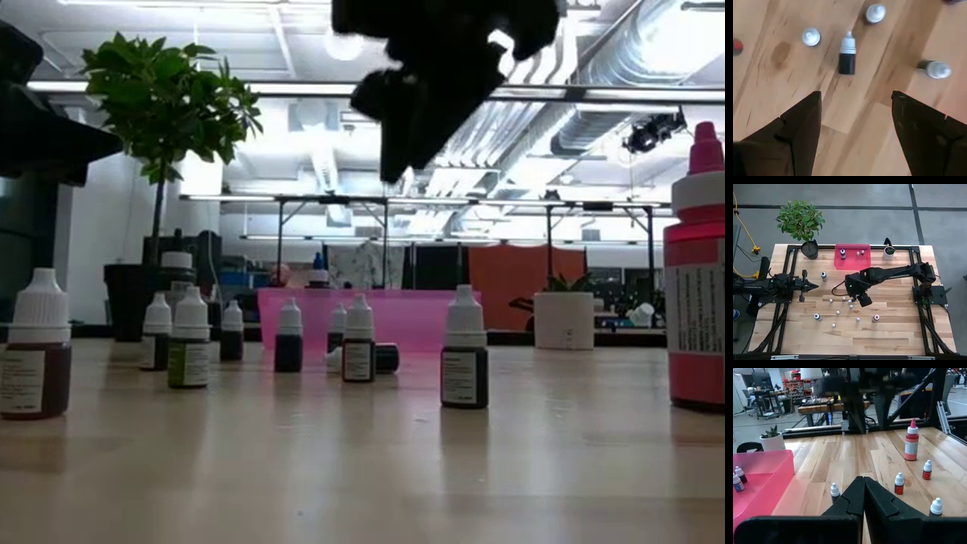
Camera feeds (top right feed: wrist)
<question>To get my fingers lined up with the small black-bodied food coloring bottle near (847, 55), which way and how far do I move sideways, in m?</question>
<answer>0.002 m to the left</answer>
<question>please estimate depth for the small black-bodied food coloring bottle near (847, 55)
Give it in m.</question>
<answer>0.217 m</answer>
